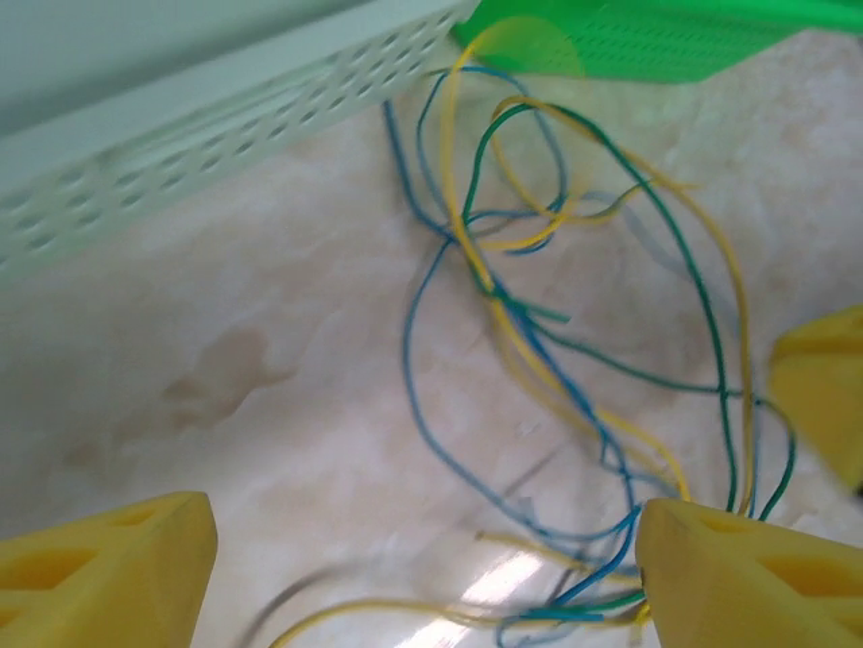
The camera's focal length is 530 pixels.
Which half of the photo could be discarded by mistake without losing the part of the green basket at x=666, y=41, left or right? left
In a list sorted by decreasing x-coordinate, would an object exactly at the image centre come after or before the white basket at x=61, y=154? before
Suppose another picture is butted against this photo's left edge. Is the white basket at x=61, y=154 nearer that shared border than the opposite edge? yes
